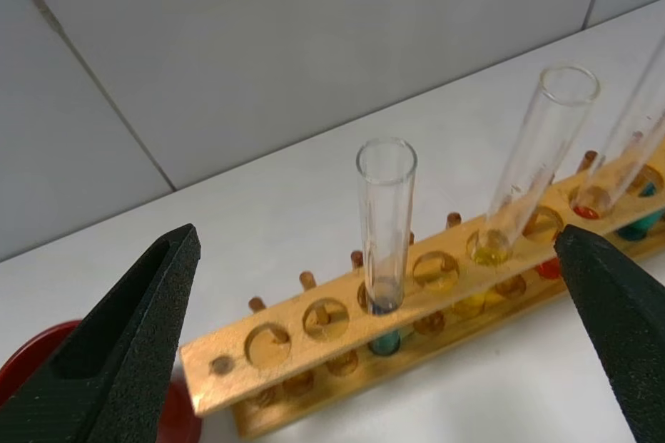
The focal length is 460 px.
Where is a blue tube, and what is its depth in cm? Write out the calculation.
Position in the image: (385, 215)
Endpoints: (361, 226), (409, 226)
Size in pixels = 409 - 361 = 48 px
True size ≈ 1.7 cm
Distance = focal length · true size / size in pixels = 460 · 1.7 / 48 = 16.3 cm
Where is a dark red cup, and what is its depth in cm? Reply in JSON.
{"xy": [16, 363], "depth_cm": 23.1}
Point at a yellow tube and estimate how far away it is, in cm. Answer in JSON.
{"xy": [529, 163], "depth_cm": 17.2}
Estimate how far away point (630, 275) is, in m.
0.10
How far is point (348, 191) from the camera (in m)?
0.37
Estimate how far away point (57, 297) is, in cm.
35.8
